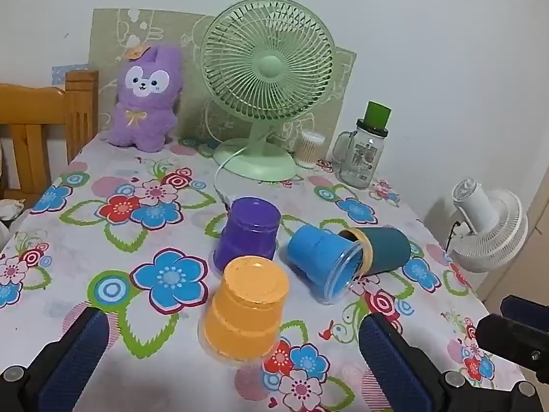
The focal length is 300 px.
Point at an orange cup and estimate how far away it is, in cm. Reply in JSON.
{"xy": [240, 325], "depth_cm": 22.9}
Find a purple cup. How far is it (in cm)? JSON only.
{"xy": [254, 220], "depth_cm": 30.4}
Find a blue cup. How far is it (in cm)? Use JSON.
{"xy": [331, 260], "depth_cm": 30.8}
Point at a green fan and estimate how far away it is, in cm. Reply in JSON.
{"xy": [267, 55], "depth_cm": 39.7}
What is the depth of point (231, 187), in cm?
52.1
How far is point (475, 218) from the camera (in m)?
0.660
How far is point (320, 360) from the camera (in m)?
0.267
